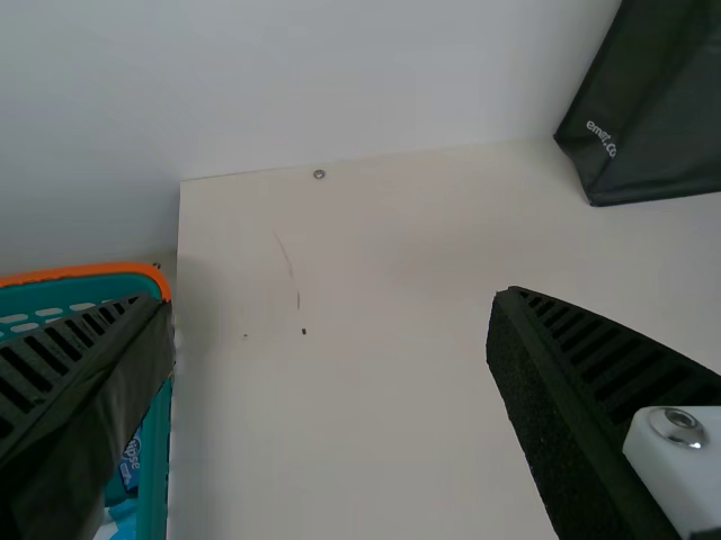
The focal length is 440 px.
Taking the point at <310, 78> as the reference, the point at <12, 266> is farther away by 15cm.
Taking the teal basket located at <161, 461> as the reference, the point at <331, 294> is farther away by 11cm.
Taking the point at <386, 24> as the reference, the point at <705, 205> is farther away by 11cm.
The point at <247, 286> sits 46cm from the camera.
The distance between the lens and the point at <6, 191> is 49cm.
